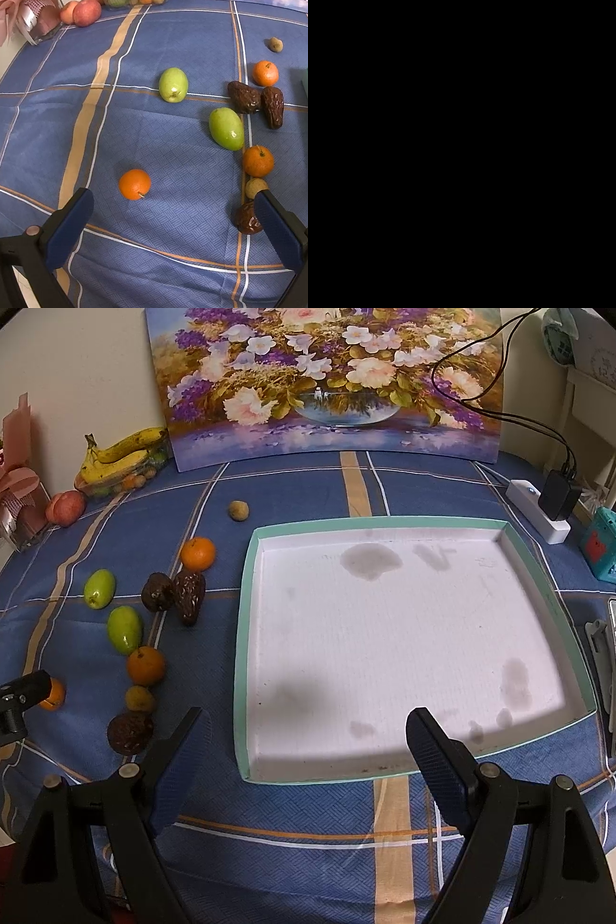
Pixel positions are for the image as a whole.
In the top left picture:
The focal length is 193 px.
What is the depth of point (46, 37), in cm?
41.2
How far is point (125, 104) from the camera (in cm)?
26.7
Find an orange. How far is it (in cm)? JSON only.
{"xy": [134, 184], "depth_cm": 18.9}
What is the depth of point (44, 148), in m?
0.256
